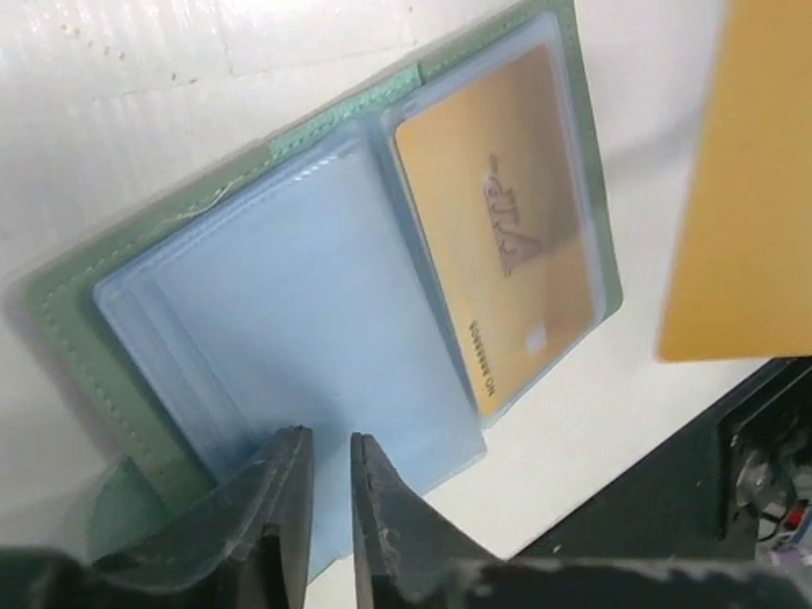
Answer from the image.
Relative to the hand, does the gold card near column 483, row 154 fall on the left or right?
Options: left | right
right
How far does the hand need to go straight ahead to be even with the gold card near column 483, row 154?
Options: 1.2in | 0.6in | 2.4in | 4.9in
2.4in
